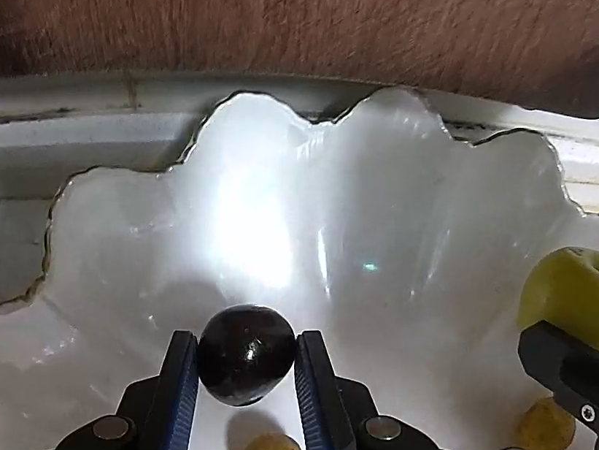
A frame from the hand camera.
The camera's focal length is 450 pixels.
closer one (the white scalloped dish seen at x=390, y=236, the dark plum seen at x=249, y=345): the dark plum
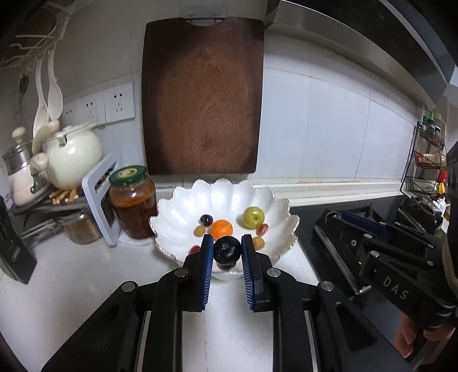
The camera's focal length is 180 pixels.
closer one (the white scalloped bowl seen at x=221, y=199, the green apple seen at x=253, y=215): the green apple
